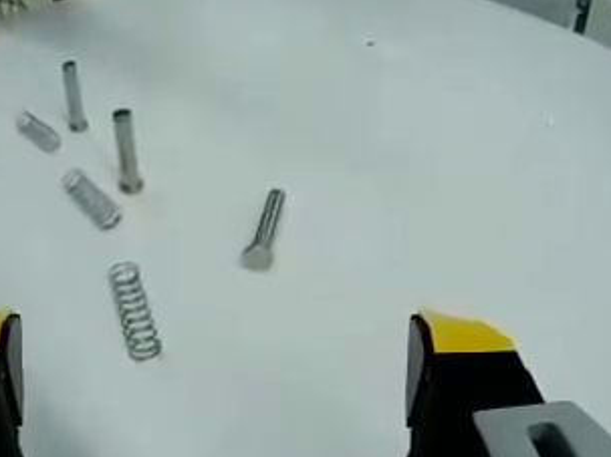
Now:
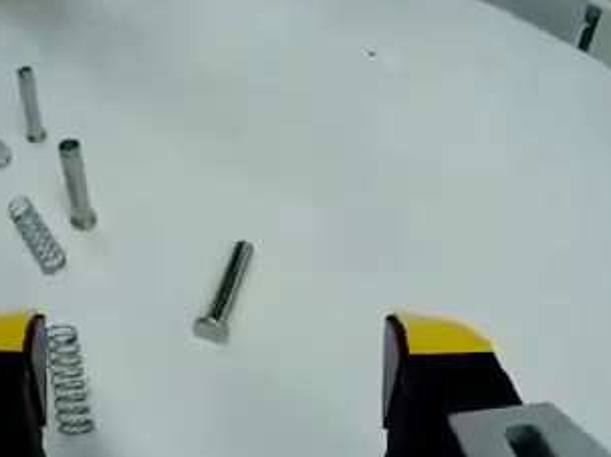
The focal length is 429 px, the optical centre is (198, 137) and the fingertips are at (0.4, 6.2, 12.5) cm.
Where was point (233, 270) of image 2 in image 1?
[269, 210]
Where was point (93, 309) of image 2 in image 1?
[151, 252]
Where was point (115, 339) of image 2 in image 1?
[172, 274]
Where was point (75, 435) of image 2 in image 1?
[143, 361]
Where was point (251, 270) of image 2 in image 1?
[284, 211]
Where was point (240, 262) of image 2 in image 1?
[275, 206]
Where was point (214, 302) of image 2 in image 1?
[256, 237]
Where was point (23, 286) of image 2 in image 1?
[80, 243]
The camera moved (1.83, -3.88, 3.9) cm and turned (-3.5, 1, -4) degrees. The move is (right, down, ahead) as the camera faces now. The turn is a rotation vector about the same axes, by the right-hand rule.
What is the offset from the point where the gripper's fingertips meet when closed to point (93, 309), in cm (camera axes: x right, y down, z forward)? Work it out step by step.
Match in image 1: (151, 252)
Lens distortion: too large to triangulate
Depth by eye ≈ 20.2 cm
Right of the camera ≈ -5.4 cm
Down from the camera ≈ 8.8 cm
From the fingertips = (right, down, depth) - fingertips = (-5.4, 8.8, 20.2) - (0.4, 6.2, 12.5) = (-5.8, 2.6, 7.7) cm
Would the fingertips close on that exact spot? no
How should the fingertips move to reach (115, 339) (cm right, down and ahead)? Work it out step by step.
Match in image 1: (172, 274)
Lens distortion: too large to triangulate
Depth by eye ≈ 18.9 cm
Right of the camera ≈ -4.0 cm
Down from the camera ≈ 9.8 cm
From the fingertips = (right, down, depth) - fingertips = (-4.0, 9.8, 18.9) - (0.4, 6.2, 12.5) = (-4.4, 3.6, 6.4) cm
Would the fingertips close on that exact spot? no
